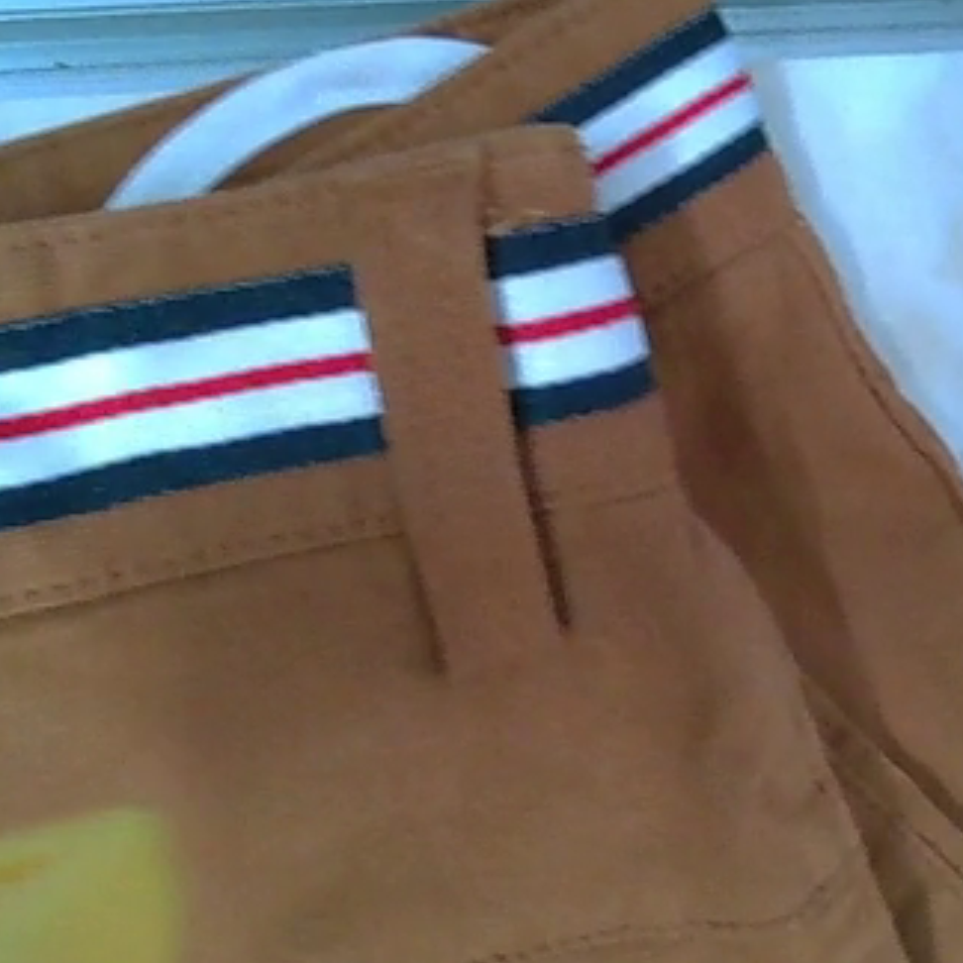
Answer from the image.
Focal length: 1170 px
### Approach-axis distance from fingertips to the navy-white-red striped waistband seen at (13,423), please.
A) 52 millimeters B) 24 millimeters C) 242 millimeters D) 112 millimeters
A

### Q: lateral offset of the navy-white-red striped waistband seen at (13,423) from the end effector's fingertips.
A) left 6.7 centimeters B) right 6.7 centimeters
A

